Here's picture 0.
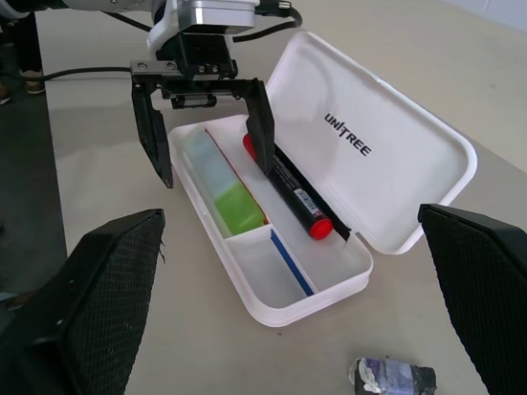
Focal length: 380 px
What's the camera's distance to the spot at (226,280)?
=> 0.25m
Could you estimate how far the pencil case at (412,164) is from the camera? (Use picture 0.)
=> 0.24m
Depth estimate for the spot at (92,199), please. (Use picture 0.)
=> 0.29m
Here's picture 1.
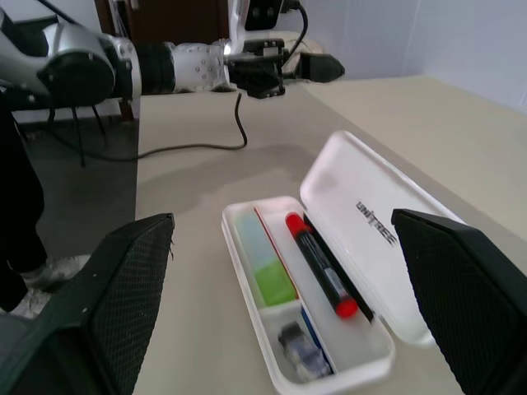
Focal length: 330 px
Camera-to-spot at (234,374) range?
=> 0.22m
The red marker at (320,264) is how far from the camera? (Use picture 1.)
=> 0.28m
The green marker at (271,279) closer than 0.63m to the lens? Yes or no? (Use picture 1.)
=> Yes
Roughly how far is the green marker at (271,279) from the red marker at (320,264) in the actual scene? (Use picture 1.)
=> 0.05m
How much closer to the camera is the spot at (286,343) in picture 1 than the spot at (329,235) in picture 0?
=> 0.05m
